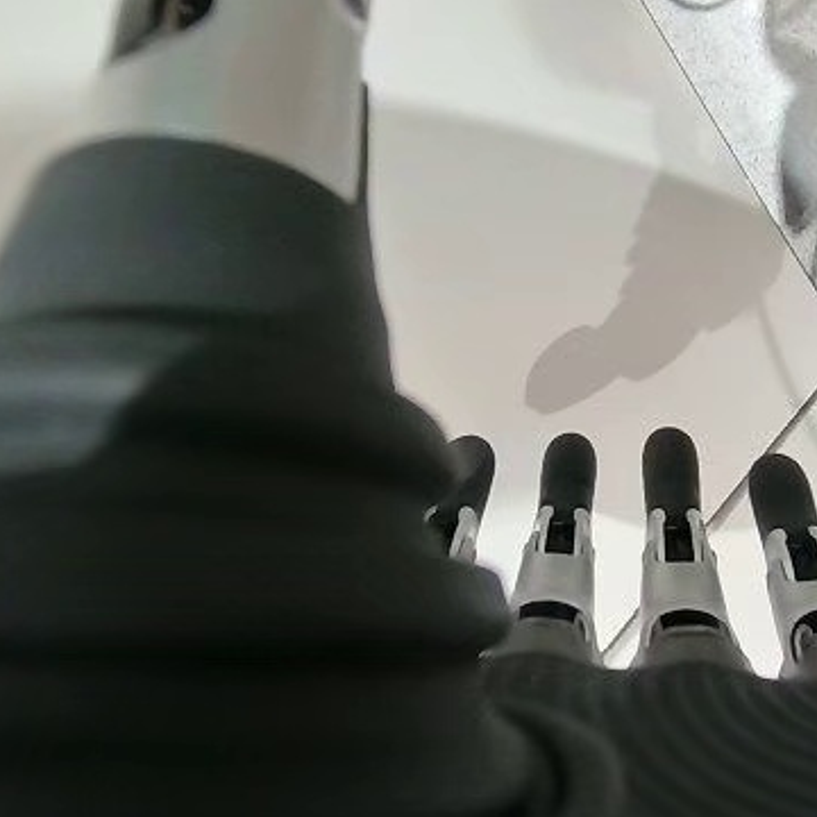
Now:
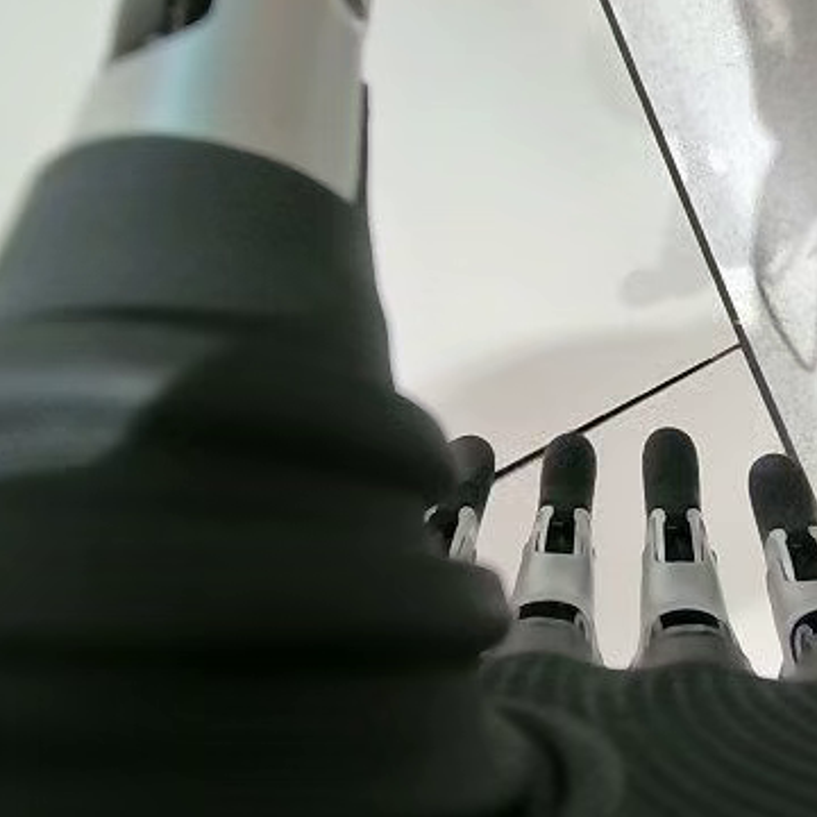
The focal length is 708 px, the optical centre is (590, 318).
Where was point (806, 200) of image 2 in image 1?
out of view
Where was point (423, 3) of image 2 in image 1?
[532, 74]
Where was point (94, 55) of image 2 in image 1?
hidden
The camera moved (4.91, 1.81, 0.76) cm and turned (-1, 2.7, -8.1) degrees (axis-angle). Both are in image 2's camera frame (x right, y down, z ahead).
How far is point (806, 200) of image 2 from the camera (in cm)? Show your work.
Match in image 1: out of view, so can't triangulate
Depth by eye ≈ 56.2 cm
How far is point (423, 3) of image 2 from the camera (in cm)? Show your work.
Match in image 1: (532, 74)
Lens distortion: small
Corrected for the turn = (532, 74) rotated by (1, -2.7, 8.1) degrees = (534, 51)
Parallax in x = 534 − 423 = 111 px
Pixels from centre = 534 − 590 = -56 px
Depth = (focal length × move right − pixels from centre × move ahead) / parallax = (708 × 4.91 − (-56) × 0.76) / 111 = (3476.28 − (-42.56)) / 111 = 3518.84 / 111 = 31.7 cm
